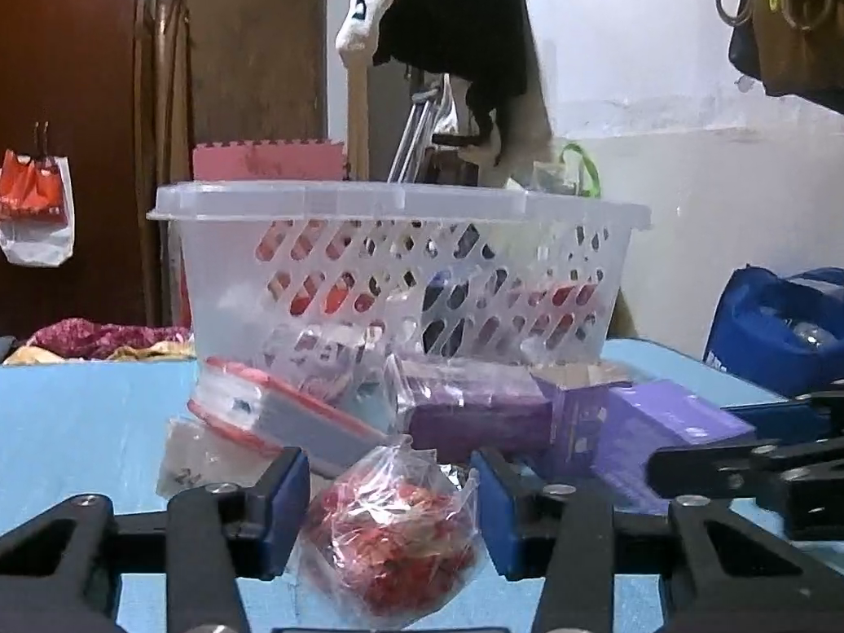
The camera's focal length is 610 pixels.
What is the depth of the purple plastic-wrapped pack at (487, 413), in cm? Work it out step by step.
Physical size: about 6.9 cm
Edges: (392, 406), (552, 418)
Size in pixels = sqrt((552 - 392)^2 + (418 - 406)^2) = 160 px
Depth = focal length * physical size / size in pixels = 610 * 6.9 / 160 = 26.3 cm
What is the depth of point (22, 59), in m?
1.96
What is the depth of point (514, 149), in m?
1.53
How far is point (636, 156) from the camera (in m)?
1.07
